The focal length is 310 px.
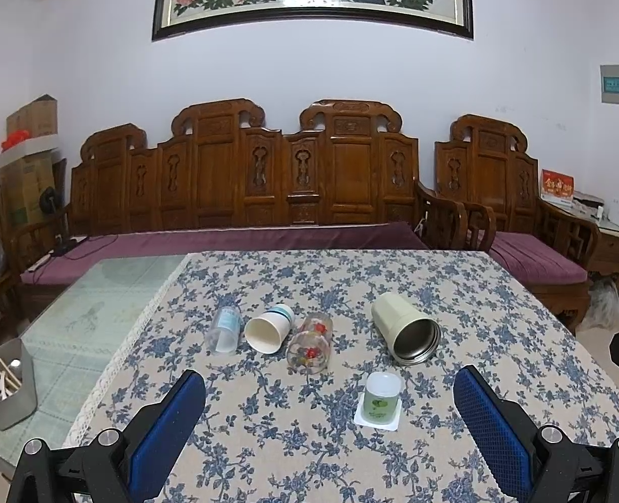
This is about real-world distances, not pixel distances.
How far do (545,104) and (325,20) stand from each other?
140.8cm

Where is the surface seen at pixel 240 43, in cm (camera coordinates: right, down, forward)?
(-38.9, -113.9, 138.0)

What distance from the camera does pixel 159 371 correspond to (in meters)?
0.465

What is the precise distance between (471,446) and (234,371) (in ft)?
1.263

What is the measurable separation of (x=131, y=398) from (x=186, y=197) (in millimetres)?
1347

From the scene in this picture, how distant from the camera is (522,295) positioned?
67.7 centimetres

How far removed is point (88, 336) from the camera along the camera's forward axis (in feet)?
1.807

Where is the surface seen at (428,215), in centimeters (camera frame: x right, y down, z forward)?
(53.5, -17.1, 133.5)

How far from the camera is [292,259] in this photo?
2.932 ft

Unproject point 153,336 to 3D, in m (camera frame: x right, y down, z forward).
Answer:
(-0.323, 0.164, 0.559)

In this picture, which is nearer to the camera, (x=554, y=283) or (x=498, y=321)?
(x=498, y=321)

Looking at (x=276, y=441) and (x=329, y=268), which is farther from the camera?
(x=329, y=268)

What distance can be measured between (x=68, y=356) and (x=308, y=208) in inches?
50.17

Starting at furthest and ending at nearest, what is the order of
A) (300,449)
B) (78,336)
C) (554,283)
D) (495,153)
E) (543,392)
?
(495,153) → (554,283) → (78,336) → (543,392) → (300,449)

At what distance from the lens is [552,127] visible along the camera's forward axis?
140.7cm

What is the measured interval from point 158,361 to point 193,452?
213 mm

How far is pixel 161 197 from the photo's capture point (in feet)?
5.193

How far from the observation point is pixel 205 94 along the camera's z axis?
1.480m

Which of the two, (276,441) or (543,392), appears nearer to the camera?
(276,441)

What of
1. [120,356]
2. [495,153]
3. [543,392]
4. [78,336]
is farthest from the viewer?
[495,153]

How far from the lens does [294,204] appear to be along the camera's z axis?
5.144ft

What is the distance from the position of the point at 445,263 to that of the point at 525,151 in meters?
1.244

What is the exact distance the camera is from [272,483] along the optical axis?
11.44 inches
